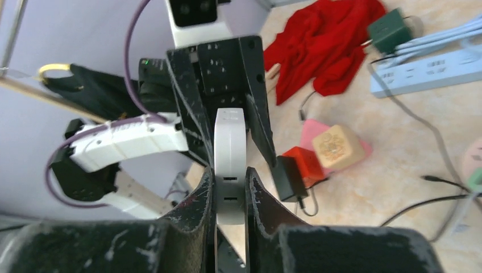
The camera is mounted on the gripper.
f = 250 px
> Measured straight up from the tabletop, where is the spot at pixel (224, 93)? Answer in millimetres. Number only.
316
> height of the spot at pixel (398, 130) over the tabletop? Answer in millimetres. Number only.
0
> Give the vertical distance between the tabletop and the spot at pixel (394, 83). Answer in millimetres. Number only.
27
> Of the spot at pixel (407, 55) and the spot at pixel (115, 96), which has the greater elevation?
spot at pixel (115, 96)
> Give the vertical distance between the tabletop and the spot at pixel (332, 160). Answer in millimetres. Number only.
85
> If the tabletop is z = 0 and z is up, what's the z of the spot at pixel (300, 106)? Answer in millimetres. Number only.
0
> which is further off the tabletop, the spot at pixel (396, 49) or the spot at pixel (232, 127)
spot at pixel (232, 127)
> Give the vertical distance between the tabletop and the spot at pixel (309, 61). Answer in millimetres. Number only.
47
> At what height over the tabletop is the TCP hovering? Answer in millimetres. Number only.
335
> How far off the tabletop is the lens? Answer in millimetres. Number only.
424
